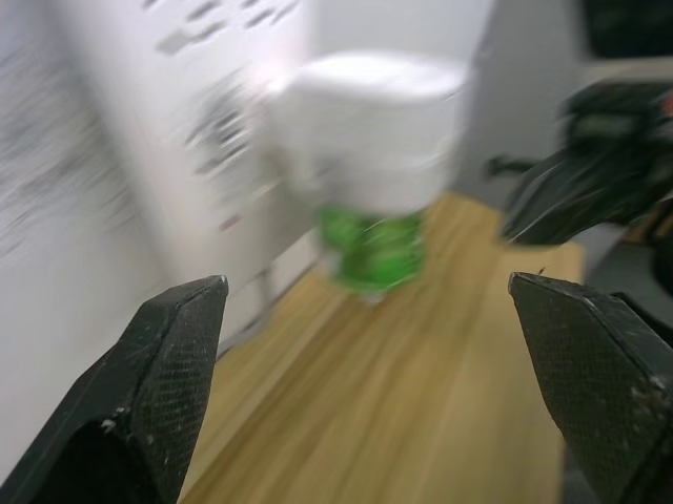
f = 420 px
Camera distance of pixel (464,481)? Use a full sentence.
The camera is separated from pixel (464,481) by 30 centimetres.
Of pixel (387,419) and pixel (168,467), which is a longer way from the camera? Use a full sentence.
Of pixel (387,419) and pixel (168,467), the camera is farther from pixel (387,419).
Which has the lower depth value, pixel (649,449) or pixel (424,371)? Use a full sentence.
From the camera's viewpoint, the closer of pixel (649,449) and pixel (424,371) is pixel (649,449).
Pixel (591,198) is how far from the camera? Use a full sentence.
Pixel (591,198) appears at a camera distance of 15 centimetres.
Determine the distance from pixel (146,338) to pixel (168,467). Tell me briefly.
Straight-line distance, pixel (146,338) to pixel (168,467): 2 centimetres.
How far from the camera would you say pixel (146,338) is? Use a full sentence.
Pixel (146,338) sits 7 centimetres from the camera.
